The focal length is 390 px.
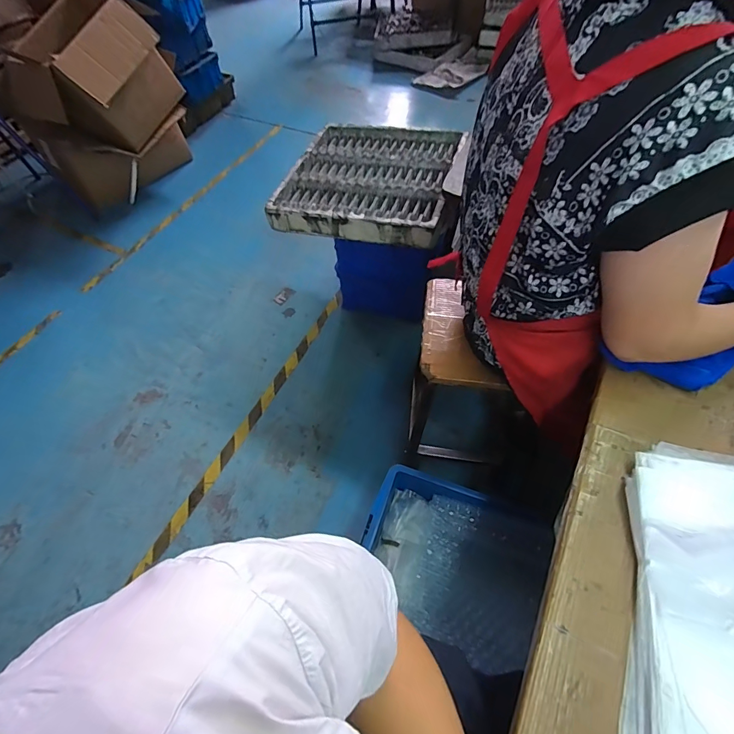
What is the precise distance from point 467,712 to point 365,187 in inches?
49.64

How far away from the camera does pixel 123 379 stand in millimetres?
1436

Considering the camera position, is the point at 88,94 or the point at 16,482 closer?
the point at 16,482

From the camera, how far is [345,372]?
1418 millimetres

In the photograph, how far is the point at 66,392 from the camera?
146.0 cm

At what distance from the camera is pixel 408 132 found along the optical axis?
4.637 feet

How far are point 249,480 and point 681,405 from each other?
1.094 meters

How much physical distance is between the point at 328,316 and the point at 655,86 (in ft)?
4.291

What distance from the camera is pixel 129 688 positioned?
13.0 cm

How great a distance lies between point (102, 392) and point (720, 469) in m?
1.675

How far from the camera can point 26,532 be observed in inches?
46.59

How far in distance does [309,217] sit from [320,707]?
1187 mm

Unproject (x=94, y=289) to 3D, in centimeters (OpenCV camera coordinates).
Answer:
(-119.7, -33.9, 172.7)

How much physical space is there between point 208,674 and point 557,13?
1.912ft

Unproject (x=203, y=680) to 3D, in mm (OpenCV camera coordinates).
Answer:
(-56, 108, 135)

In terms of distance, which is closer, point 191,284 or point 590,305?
point 590,305

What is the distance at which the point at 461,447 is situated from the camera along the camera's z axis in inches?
49.28

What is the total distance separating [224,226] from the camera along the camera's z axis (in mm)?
1875

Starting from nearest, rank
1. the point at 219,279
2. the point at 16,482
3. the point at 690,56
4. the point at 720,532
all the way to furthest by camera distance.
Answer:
the point at 690,56 < the point at 720,532 < the point at 16,482 < the point at 219,279

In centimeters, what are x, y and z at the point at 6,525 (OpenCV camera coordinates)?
(-108.4, 47.8, 118.4)

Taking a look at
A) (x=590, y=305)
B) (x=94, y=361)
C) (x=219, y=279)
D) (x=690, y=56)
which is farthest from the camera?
(x=219, y=279)

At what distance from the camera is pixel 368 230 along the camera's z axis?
1.157 m

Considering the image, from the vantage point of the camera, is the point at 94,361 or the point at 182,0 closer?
the point at 94,361
